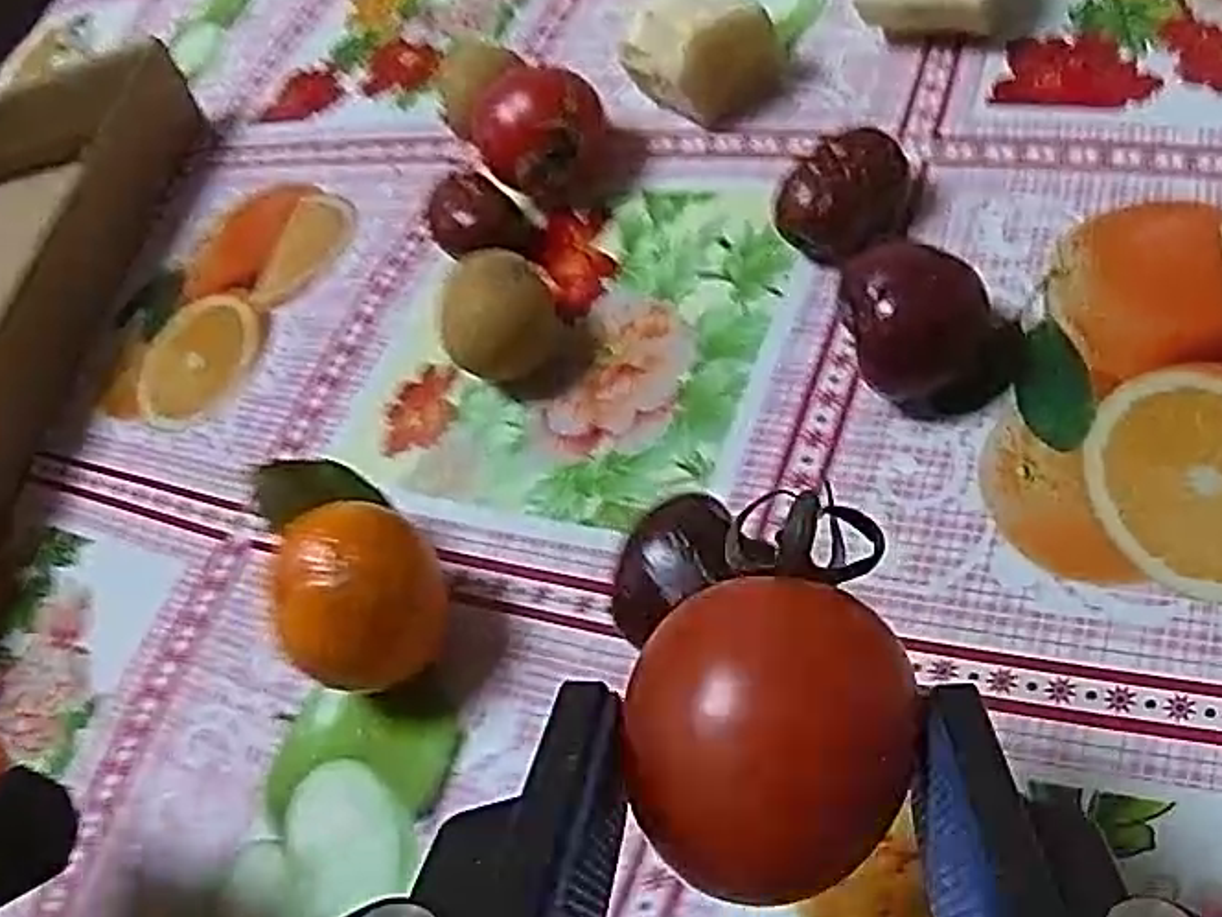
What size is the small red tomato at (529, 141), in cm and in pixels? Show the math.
Real span: about 3.0 cm
Endpoints: (508, 184), (565, 70)
Span in the image = sqrt((565 - 508)^2 + (184 - 70)^2) = 127 px
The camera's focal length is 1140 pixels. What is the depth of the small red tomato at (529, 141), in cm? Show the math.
Depth = focal length * real span / span in the image = 1140 * 3.0 / 127 = 26.9 cm
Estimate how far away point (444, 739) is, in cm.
18.9
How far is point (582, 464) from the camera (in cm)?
21.9
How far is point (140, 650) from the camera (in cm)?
21.9
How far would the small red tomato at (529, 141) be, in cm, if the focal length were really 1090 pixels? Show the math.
Depth = focal length * real span / span in the image = 1090 * 3.0 / 127 = 25.7 cm
